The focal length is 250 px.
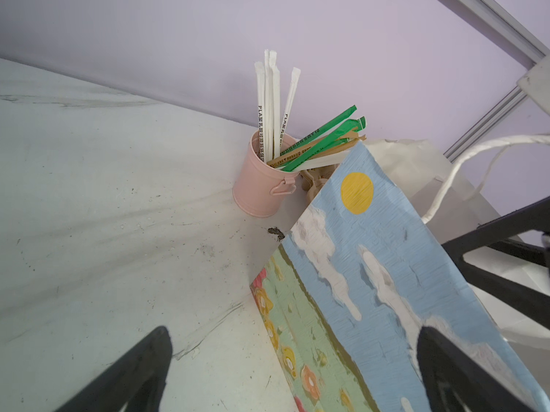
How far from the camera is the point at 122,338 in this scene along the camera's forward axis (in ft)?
0.95

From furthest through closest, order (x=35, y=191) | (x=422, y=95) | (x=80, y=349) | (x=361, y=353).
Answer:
(x=422, y=95) → (x=35, y=191) → (x=80, y=349) → (x=361, y=353)

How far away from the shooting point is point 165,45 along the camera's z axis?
0.48 metres

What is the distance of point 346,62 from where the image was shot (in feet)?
1.71

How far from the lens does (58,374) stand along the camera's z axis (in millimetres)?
259

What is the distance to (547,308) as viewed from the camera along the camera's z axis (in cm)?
10.9

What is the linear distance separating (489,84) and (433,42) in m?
0.24

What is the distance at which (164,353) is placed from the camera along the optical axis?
0.10 meters

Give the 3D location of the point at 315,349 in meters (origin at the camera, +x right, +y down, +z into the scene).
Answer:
(0.043, 0.141, 0.258)

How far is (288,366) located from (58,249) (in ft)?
1.00

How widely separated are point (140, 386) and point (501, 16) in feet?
2.41

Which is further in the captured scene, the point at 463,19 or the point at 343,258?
the point at 463,19

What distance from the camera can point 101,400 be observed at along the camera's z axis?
6.8 centimetres

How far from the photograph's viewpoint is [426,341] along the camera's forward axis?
0.282 ft

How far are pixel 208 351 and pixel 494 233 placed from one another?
0.31 metres

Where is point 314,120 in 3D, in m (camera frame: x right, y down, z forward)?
(0.106, -0.207, 0.631)

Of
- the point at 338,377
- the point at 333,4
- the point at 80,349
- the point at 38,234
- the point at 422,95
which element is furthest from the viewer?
the point at 422,95

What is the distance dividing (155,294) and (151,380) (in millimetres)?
263

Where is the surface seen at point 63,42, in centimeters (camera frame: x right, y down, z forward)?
(-36.4, -26.8, 46.1)

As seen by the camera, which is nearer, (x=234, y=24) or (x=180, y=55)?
(x=234, y=24)

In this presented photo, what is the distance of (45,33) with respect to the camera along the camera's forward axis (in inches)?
17.72

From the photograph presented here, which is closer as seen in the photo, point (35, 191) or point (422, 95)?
point (35, 191)

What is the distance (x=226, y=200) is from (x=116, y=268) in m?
0.18
